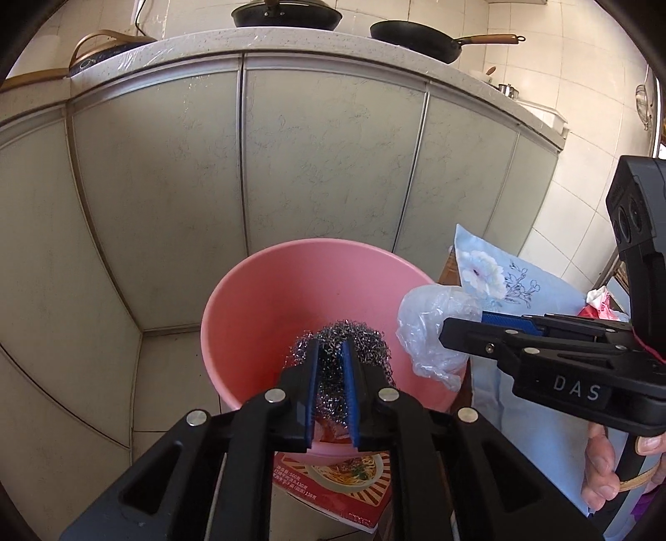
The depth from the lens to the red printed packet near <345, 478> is 0.285 meters.
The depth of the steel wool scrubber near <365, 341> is 0.144 meters.
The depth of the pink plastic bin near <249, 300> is 0.255 meters.
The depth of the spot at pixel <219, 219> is 0.505 meters.
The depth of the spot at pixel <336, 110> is 0.425 meters.
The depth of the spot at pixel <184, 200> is 0.448 meters.
